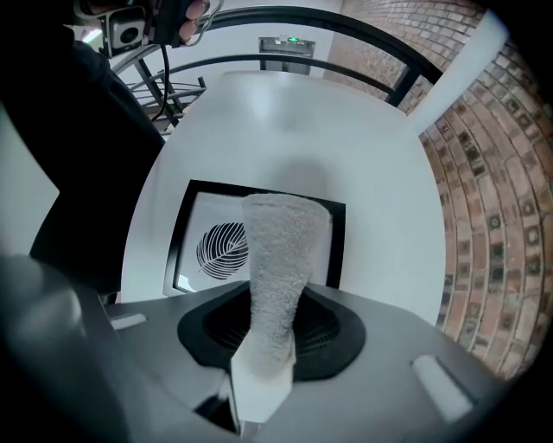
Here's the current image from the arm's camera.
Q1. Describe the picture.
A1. A gripper holds a grey cloth over a black-framed leaf print lying on a white table, beside a brick wall.

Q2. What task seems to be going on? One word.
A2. Wiping

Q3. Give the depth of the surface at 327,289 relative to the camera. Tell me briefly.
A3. 83 millimetres from the camera.

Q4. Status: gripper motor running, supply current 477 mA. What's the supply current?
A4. The supply current is 477 mA.

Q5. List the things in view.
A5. Gripper, grey cloth, framed leaf picture, white table, brick wall, black railing, person's arm

